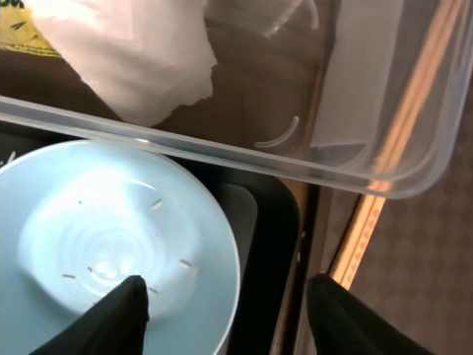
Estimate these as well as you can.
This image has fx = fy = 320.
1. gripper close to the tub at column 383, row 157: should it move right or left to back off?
left
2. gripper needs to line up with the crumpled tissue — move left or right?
left
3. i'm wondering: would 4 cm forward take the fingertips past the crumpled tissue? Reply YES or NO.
NO
